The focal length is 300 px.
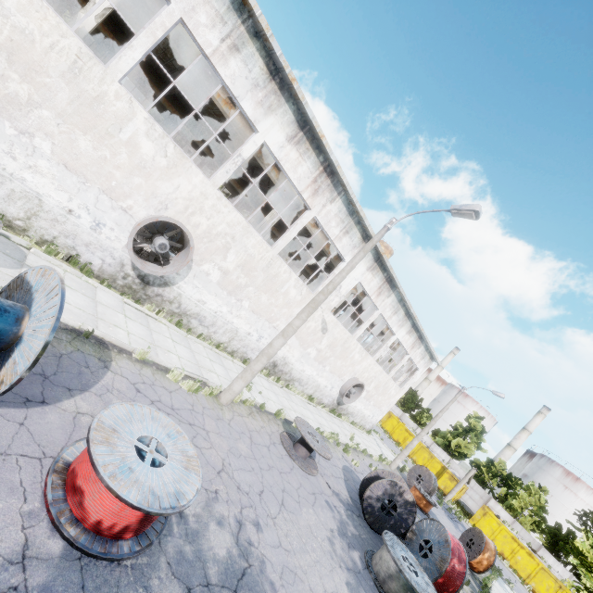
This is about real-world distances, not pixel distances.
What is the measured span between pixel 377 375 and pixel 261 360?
17262 mm

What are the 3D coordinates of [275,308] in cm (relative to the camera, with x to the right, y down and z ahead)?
(-110, 61, 1566)

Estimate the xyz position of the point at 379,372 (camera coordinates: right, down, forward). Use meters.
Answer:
(6.96, 6.34, 24.88)

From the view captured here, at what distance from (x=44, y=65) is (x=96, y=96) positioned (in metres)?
1.17

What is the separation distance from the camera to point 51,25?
24.5 feet

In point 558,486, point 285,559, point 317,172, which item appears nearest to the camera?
point 285,559

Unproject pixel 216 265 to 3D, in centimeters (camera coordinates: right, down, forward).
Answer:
(-346, -134, 1279)

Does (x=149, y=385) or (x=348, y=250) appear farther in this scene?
(x=348, y=250)

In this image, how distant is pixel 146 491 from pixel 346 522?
8874 millimetres

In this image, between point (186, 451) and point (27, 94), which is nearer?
point (186, 451)

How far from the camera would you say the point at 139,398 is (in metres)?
7.17

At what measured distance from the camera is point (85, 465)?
426 cm

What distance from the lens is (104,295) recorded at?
10.0 metres

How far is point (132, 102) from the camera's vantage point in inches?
351

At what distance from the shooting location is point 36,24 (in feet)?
24.1

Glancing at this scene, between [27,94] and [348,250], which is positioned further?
[348,250]

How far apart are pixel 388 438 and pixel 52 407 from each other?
41.0m

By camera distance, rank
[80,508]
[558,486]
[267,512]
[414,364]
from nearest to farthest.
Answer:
1. [80,508]
2. [267,512]
3. [414,364]
4. [558,486]

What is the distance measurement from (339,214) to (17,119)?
11944 mm

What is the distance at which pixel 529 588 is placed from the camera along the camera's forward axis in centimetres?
2684

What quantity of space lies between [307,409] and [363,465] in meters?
4.77

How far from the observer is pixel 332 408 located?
23.6 meters

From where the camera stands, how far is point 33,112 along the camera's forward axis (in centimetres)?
799
